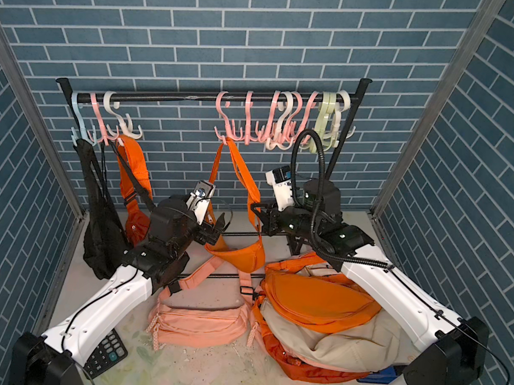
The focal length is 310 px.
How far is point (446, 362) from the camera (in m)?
0.415
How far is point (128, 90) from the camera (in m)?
0.899
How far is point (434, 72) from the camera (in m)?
0.872
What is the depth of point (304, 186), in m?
0.600
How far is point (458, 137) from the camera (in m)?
0.863
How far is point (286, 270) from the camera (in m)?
1.013
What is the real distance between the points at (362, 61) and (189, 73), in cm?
47.4
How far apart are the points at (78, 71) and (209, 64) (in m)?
0.365
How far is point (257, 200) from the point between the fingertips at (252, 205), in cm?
2.5
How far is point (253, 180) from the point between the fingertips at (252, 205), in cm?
6.3
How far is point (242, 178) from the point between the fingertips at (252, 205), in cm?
7.8
